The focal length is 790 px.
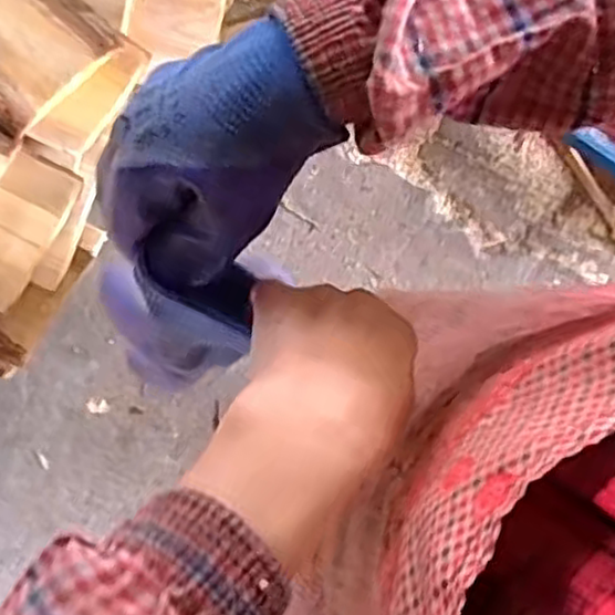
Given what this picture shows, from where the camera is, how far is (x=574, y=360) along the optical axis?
0.926ft

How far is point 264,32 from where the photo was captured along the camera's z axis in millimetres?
312

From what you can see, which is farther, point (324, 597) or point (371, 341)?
point (324, 597)

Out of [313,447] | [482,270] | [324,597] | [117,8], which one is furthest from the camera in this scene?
[482,270]

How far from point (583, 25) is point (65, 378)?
1205 millimetres

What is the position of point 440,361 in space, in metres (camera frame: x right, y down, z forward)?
(0.080, 0.031, 0.479)

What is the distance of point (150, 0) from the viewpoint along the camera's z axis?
3.594ft

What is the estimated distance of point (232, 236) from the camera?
33.8 centimetres

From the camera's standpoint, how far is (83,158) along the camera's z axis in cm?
101.5

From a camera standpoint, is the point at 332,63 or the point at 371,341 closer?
the point at 332,63

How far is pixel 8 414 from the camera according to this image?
140.3 centimetres

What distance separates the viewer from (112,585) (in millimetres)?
247

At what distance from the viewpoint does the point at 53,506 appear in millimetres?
1373

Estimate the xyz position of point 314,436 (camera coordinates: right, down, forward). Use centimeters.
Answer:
(0.2, 4.4, 27.8)

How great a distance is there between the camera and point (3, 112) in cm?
99.9

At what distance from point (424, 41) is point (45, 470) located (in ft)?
4.03

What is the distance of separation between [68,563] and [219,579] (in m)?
0.05

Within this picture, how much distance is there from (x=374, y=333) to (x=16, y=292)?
78.1 cm

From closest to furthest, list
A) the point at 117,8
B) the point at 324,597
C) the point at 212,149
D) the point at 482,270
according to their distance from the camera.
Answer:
the point at 212,149, the point at 324,597, the point at 117,8, the point at 482,270

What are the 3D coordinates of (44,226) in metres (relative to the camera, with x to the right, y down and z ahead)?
(-0.340, -0.106, 1.005)

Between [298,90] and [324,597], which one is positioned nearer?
[298,90]

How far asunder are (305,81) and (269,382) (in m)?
0.12

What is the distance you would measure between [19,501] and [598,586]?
4.277 feet
